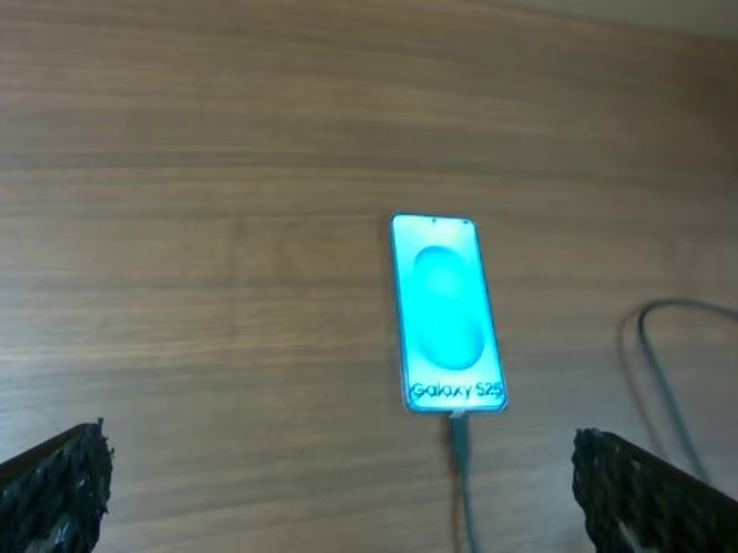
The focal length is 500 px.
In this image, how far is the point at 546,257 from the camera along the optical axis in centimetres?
41.2

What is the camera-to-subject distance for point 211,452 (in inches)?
11.10

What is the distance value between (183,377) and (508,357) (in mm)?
221

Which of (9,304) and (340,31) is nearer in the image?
(9,304)

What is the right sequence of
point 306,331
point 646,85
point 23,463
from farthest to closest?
point 646,85 → point 306,331 → point 23,463

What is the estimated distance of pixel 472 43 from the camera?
51.0cm

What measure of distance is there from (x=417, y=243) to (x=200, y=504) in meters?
0.223

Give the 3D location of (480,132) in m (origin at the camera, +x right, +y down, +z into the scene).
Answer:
(0.101, -0.130, 0.455)

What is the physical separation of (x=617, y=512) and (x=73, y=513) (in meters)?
0.093

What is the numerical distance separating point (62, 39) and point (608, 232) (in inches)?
18.81

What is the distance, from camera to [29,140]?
1.103ft

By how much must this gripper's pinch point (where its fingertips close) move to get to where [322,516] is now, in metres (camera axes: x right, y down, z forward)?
(-0.023, 0.104, 0.189)

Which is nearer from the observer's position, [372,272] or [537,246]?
[372,272]

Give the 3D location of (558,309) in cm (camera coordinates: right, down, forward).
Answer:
(14.7, 2.6, 39.2)

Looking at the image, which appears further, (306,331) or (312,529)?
(306,331)

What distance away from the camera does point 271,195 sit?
36.8cm

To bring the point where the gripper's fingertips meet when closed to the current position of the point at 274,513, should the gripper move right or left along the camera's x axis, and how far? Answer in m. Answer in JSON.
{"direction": "left", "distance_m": 0.049}

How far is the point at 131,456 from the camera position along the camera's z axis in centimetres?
27.0

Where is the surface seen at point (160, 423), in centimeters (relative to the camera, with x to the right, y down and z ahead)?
(-12.0, 8.5, 28.2)

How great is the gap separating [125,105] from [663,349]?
0.460 meters

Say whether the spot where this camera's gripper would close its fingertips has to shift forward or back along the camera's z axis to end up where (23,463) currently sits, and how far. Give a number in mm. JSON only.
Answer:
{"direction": "back", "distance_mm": 23}

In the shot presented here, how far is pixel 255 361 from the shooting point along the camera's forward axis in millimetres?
312

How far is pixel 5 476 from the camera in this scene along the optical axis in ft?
0.222

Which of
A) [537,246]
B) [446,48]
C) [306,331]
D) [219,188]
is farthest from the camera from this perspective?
[446,48]

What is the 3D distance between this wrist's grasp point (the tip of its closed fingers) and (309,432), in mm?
218

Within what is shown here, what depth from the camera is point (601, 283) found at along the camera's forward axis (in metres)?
0.416

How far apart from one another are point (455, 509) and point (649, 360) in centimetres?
20.3
